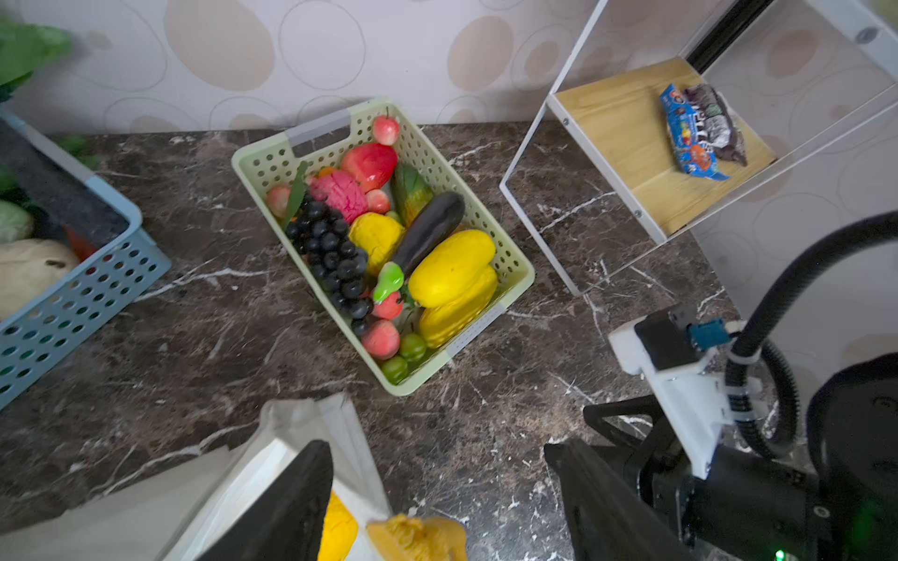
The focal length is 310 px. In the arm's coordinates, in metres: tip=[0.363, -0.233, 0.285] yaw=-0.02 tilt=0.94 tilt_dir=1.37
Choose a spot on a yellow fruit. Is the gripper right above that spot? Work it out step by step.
Yellow fruit: at (447, 271)
Spot straight below the gripper: (381, 449)
Error right in the image ≈ 0.048 m
Error up in the image ≈ 0.152 m
Image right, in the arm's axes = (cos(yaw), sin(yaw)) = (cos(-0.02), sin(-0.02)) = (1.000, -0.020)
Image up, in the arm's axes = (-sin(yaw), cos(yaw)) = (0.020, 1.000)
Move = error right · image right + error up · image up = 0.048 · (1.000, -0.020) + 0.152 · (0.020, 1.000) = (0.051, 0.151) m
Goal = tip + move = (0.363, -0.233) + (0.051, 0.151) = (0.414, -0.082) m
Distance to move = √(0.051² + 0.151²) = 0.159 m
Lined up (within 0.02 m)? 0.159 ≥ 0.02, so no
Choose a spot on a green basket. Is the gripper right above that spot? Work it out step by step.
Green basket: at (266, 162)
Spot straight below the gripper: (381, 449)
Error right in the image ≈ -0.153 m
Error up in the image ≈ 0.273 m
Image right, in the arm's axes = (cos(yaw), sin(yaw)) = (cos(-0.02), sin(-0.02)) = (1.000, -0.020)
Image up, in the arm's axes = (-sin(yaw), cos(yaw)) = (0.020, 1.000)
Move = error right · image right + error up · image up = -0.153 · (1.000, -0.020) + 0.273 · (0.020, 1.000) = (-0.148, 0.276) m
Goal = tip + move = (0.363, -0.233) + (-0.148, 0.276) = (0.215, 0.043) m
Distance to move = √((-0.148)² + 0.276²) = 0.313 m
Lined up (within 0.02 m)? 0.313 ≥ 0.02, so no
